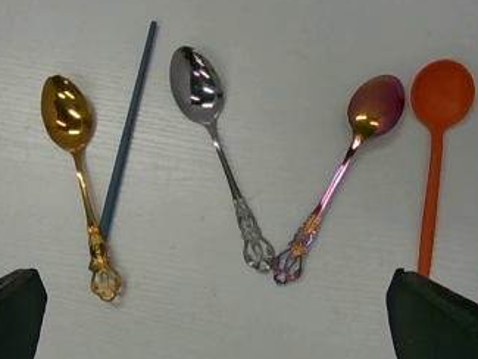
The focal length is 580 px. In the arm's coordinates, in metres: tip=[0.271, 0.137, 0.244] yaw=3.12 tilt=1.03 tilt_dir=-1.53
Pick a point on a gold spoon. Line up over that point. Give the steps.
Gold spoon: pixel (66, 116)
Spot straight below the gripper: (254, 297)
Offset right in the image ≈ -0.128 m
Offset up in the image ≈ 0.124 m
Image right, in the arm's axes = (cos(yaw), sin(yaw)) = (cos(3.12), sin(3.12)) = (-1.000, 0.022)
Image up, in the arm's axes = (-sin(yaw), cos(yaw)) = (-0.022, -1.000)
Move = offset right × image right + offset up × image up = -0.128 × (-1.000, 0.022) + 0.124 × (-0.022, -1.000) = (0.125, -0.127) m
Goal = tip + move = (0.271, 0.137) + (0.125, -0.127) = (0.396, 0.010) m
Length of the move = √(0.125² + (-0.127)²) = 0.178 m
Lined up before the move (within 0.02 m)? 0.178 ≥ 0.02, so no
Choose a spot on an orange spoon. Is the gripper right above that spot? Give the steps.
Orange spoon: pixel (440, 94)
Spot straight below the gripper: (254, 297)
Offset right in the image ≈ 0.125 m
Offset up in the image ≈ 0.131 m
Image right, in the arm's axes = (cos(yaw), sin(yaw)) = (cos(3.12), sin(3.12)) = (-1.000, 0.022)
Image up, in the arm's axes = (-sin(yaw), cos(yaw)) = (-0.022, -1.000)
Move = offset right × image right + offset up × image up = 0.125 × (-1.000, 0.022) + 0.131 × (-0.022, -1.000) = (-0.128, -0.128) m
Goal = tip + move = (0.271, 0.137) + (-0.128, -0.128) = (0.143, 0.009) m
Length of the move = √((-0.128)² + (-0.128)²) = 0.181 m
Lined up (within 0.02 m)? 0.181 ≥ 0.02, so no
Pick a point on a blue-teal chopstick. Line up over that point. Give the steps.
Blue-teal chopstick: pixel (125, 133)
Spot straight below the gripper: (254, 297)
Offset right in the image ≈ -0.090 m
Offset up in the image ≈ 0.115 m
Image right, in the arm's axes = (cos(yaw), sin(yaw)) = (cos(3.12), sin(3.12)) = (-1.000, 0.022)
Image up, in the arm's axes = (-sin(yaw), cos(yaw)) = (-0.022, -1.000)
Move = offset right × image right + offset up × image up = -0.090 × (-1.000, 0.022) + 0.115 × (-0.022, -1.000) = (0.087, -0.117) m
Goal = tip + move = (0.271, 0.137) + (0.087, -0.117) = (0.358, 0.020) m
Length of the move = √(0.087² + (-0.117)²) = 0.146 m
Lined up before the move (within 0.02 m)? 0.146 ≥ 0.02, so no
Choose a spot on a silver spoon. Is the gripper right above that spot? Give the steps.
Silver spoon: pixel (199, 89)
Spot straight below the gripper: (254, 297)
Offset right in the image ≈ -0.035 m
Offset up in the image ≈ 0.139 m
Image right, in the arm's axes = (cos(yaw), sin(yaw)) = (cos(3.12), sin(3.12)) = (-1.000, 0.022)
Image up, in the arm's axes = (-sin(yaw), cos(yaw)) = (-0.022, -1.000)
Move = offset right × image right + offset up × image up = -0.035 × (-1.000, 0.022) + 0.139 × (-0.022, -1.000) = (0.032, -0.140) m
Goal = tip + move = (0.271, 0.137) + (0.032, -0.140) = (0.303, -0.003) m
Length of the move = √(0.032² + (-0.140)²) = 0.144 m
Lined up (within 0.02 m)? 0.144 ≥ 0.02, so no
